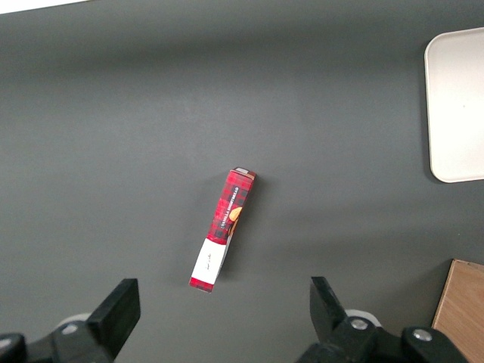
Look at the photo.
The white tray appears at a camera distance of fifty-two centimetres.
